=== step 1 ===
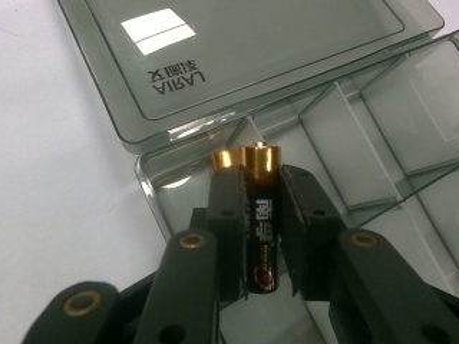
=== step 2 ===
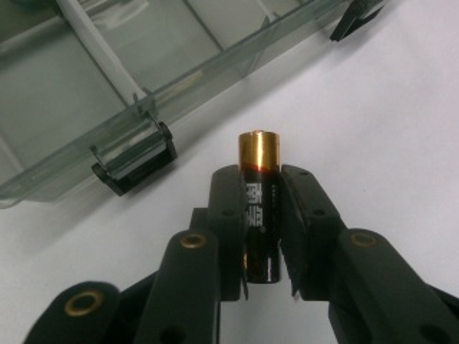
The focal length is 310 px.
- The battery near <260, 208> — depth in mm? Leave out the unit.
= 94
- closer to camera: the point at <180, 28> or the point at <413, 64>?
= point at <180, 28>
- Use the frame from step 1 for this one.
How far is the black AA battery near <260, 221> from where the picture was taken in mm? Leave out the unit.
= 95
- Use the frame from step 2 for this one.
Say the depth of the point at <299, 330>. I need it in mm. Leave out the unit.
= 127
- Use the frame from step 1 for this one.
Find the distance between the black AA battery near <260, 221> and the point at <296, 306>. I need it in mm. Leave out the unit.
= 88
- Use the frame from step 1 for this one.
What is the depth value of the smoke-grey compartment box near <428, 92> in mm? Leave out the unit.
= 162
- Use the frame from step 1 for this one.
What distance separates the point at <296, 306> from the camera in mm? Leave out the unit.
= 159
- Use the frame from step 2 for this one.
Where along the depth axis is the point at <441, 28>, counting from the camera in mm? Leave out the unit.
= 165
